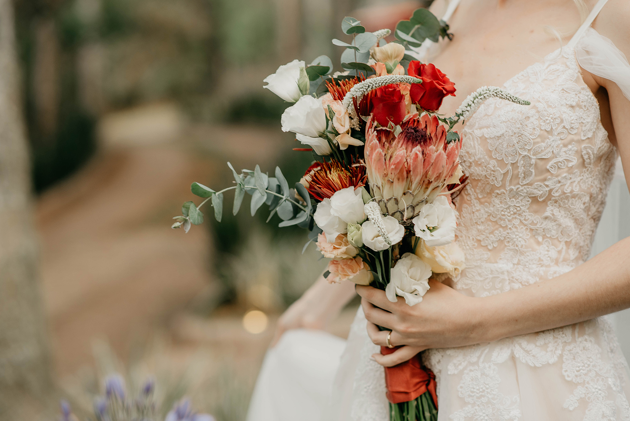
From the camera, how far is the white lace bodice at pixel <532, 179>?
86.5 centimetres.
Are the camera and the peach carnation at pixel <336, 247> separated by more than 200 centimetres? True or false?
False.
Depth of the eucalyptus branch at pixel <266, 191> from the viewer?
84.5 centimetres.
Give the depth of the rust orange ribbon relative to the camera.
87.2 centimetres.
